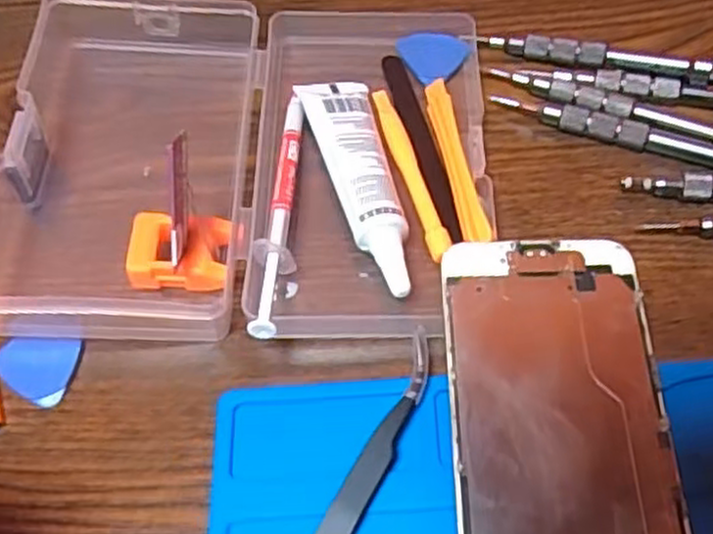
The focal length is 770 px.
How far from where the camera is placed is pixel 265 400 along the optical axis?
0.250 m

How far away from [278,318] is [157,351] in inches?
1.69

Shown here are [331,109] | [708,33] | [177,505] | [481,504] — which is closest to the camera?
[481,504]

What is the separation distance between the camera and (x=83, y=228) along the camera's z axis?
29.4 centimetres

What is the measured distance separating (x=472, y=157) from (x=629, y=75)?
3.06 inches

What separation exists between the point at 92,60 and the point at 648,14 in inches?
9.58

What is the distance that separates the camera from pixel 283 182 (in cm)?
27.8

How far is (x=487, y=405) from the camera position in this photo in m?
0.228

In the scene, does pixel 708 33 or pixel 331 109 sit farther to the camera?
pixel 708 33

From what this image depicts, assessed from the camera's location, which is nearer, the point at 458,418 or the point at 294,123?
the point at 458,418

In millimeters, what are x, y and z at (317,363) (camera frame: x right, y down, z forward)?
(-13, 32, 258)

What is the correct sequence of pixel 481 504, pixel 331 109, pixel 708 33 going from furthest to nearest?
pixel 708 33, pixel 331 109, pixel 481 504

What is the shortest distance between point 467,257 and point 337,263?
5.1 cm

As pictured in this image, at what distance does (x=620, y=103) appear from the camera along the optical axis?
11.71 inches

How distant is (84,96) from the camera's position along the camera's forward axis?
0.325 m

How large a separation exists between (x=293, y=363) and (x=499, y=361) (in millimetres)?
69

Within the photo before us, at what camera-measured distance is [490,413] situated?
227mm

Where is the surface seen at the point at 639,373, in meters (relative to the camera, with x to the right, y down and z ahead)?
(0.087, 0.033, 0.232)

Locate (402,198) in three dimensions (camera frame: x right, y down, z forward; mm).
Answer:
(17, -25, 280)

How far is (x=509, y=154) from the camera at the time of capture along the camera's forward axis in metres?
0.299

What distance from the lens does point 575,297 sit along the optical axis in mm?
245

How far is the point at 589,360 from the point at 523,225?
65 millimetres

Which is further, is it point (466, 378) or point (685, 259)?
point (685, 259)
